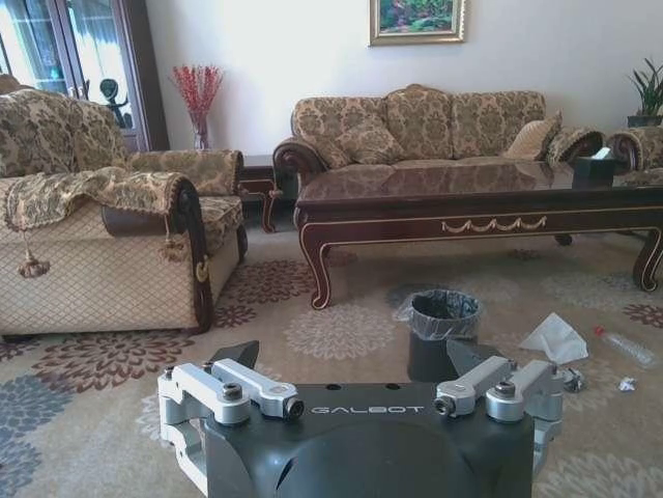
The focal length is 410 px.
**Question:** Checking: how far is the plastic bottle @ 626,346 from the scrap @ 624,384 (feet)?
**Answer:** 0.7

**Question:** the depth at the scrap @ 624,384 (feet)?
**Answer:** 4.2

**Question:** What is the range offset of the spot at pixel 459,108 behind the plastic bottle @ 626,346 (feet)?
**Answer:** 6.2

**Question:** For this image, determine the depth of the tissue @ 554,337. Measure in feet.
**Answer:** 4.8

**Question:** Tell me the distance from the viewpoint to the spot at pixel 467,268. Measure in feet.
**Answer:** 7.5

